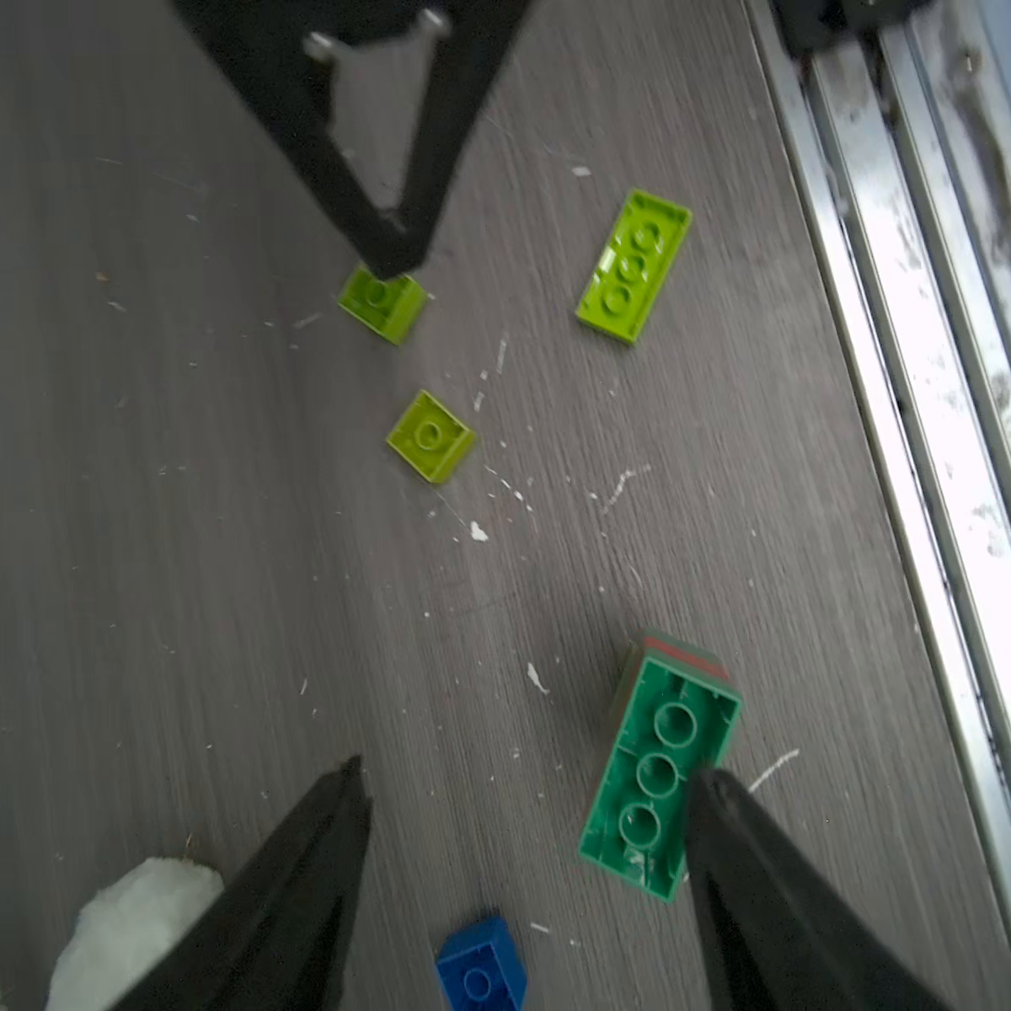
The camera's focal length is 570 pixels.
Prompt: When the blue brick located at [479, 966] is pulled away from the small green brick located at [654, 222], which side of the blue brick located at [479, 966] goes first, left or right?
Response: left

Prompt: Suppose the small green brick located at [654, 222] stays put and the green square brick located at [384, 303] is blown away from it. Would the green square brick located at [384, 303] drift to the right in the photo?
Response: no

